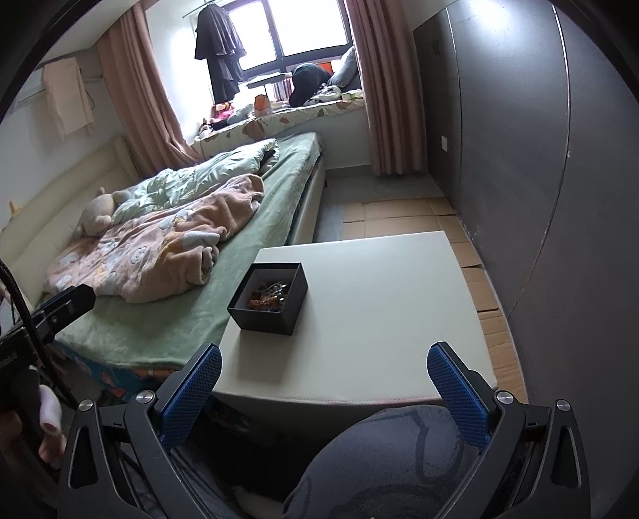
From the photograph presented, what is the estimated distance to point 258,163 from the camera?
3.240 feet

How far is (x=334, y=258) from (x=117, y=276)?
2.130 feet

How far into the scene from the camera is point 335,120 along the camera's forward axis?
5.129ft

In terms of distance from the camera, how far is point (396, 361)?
31.5 centimetres

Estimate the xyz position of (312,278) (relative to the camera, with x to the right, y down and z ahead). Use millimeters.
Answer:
(-20, 6, 477)

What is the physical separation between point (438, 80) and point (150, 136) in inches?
90.50

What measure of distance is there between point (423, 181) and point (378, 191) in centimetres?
37.3

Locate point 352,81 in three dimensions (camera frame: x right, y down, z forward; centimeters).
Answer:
(22.5, -150.6, 147.2)

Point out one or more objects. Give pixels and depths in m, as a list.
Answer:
- white square table (383, 311): 0.385 m
- small black open box (268, 298): 0.423 m

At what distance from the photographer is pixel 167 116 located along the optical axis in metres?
1.472

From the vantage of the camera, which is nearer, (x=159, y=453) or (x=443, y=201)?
(x=159, y=453)

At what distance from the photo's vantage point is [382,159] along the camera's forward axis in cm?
160.0

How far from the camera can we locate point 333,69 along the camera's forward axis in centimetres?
184.5

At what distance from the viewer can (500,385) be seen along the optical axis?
0.570 meters

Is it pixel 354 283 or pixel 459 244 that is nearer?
pixel 354 283

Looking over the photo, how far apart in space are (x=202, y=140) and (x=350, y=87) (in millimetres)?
1308

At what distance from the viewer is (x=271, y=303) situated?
0.395 meters

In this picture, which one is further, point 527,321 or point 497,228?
point 497,228
